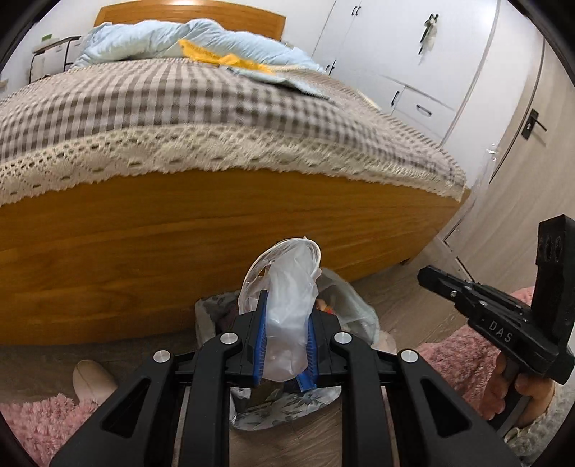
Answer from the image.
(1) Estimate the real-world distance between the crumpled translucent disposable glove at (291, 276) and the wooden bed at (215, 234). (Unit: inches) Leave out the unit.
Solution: 5
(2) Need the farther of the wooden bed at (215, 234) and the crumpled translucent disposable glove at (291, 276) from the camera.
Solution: wooden bed
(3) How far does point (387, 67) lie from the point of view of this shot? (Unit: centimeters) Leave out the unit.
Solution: 110
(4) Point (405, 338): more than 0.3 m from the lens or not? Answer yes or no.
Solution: Yes
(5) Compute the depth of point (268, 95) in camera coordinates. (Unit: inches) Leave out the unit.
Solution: 6
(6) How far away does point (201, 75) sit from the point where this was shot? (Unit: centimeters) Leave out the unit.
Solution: 15
